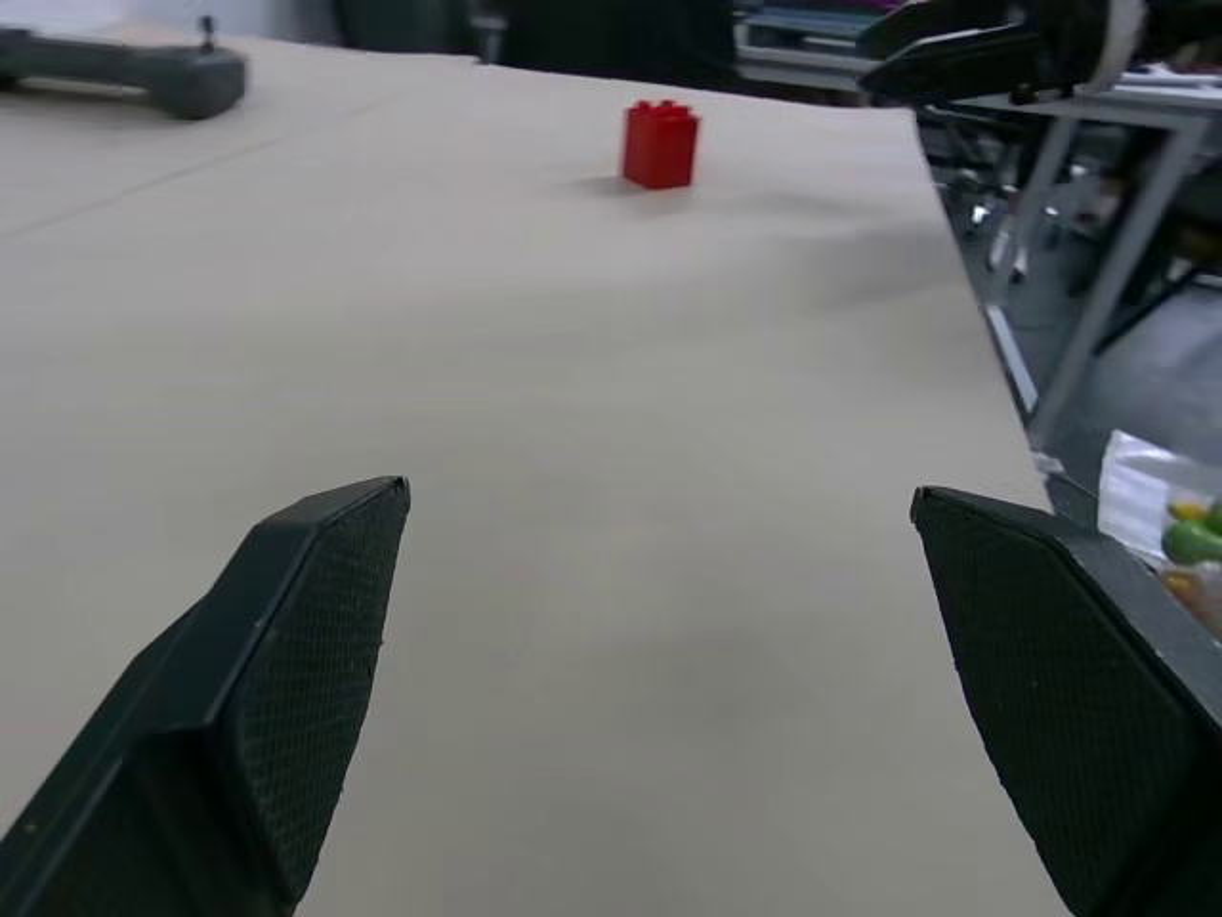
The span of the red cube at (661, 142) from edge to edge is 42 mm.
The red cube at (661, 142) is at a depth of 416 mm.
